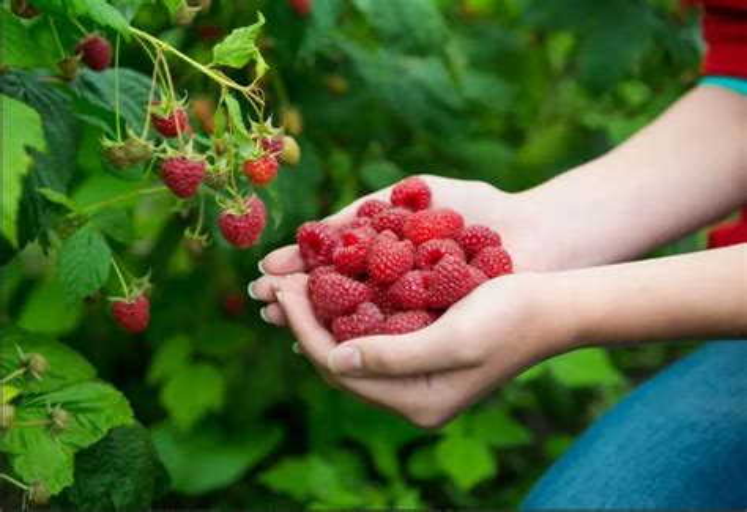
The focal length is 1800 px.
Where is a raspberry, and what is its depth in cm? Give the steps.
Location: (432, 226)
Edge pixels: (402, 230), (464, 221)
Span in pixels = sqrt((464 - 402)^2 + (230 - 221)^2) = 63 px
Actual span: about 2.4 cm
Distance = focal length * actual span / span in pixels = 1800 * 2.4 / 63 = 68.6 cm
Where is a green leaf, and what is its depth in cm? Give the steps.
Location: (211, 456)
Edge pixels: (164, 462), (279, 443)
Span in pixels = sqrt((279 - 164)^2 + (462 - 443)^2) = 117 px
Actual span: about 6.3 cm
Distance = focal length * actual span / span in pixels = 1800 * 6.3 / 117 = 96.9 cm
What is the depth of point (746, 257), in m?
0.65
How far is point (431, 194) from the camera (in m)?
0.73
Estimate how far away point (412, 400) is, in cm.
64.9
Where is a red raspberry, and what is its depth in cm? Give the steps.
Location: (338, 295)
Edge pixels: (311, 300), (369, 290)
Span in pixels = sqrt((369 - 311)^2 + (300 - 290)^2) = 59 px
Actual span: about 2.2 cm
Distance = focal length * actual span / span in pixels = 1800 * 2.2 / 59 = 67.1 cm
